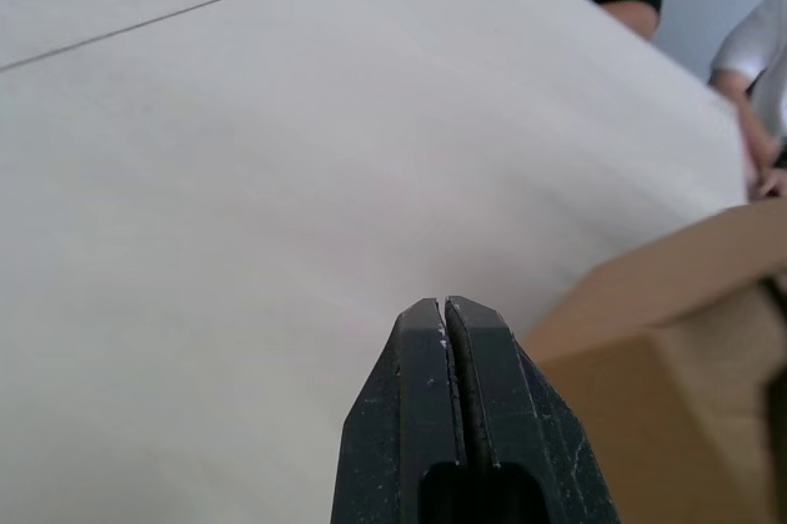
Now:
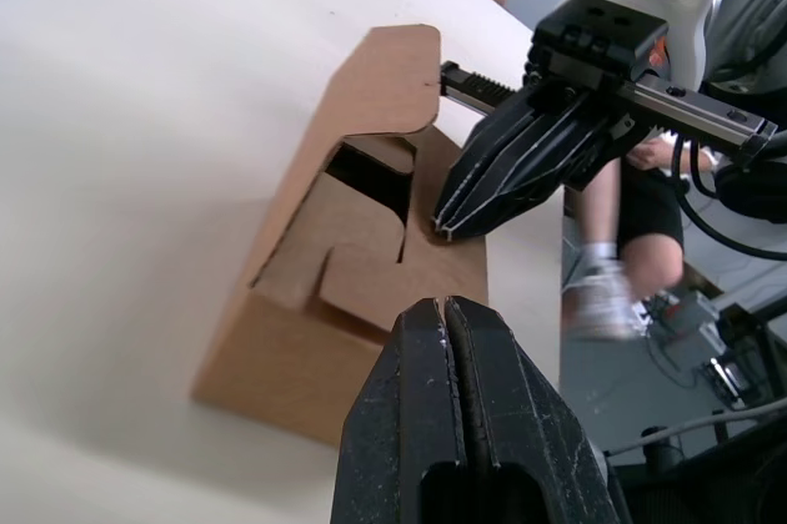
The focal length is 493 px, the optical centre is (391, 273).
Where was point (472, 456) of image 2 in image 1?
on the gripper
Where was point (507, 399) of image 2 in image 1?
on the gripper
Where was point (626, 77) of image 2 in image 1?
out of view
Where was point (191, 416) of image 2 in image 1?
hidden
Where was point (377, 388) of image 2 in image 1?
on the gripper
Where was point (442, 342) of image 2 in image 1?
on the gripper
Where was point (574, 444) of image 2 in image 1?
on the gripper
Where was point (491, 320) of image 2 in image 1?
on the gripper
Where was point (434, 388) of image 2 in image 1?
on the gripper
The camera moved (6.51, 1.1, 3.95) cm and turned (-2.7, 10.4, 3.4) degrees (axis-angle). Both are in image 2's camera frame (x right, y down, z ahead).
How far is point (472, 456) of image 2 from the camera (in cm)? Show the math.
Match in image 1: it moves with the camera, so can't triangulate
Estimated depth ~ 5.9 cm
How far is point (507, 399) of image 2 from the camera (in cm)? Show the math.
Match in image 1: it moves with the camera, so can't triangulate
Estimated depth ~ 6.3 cm
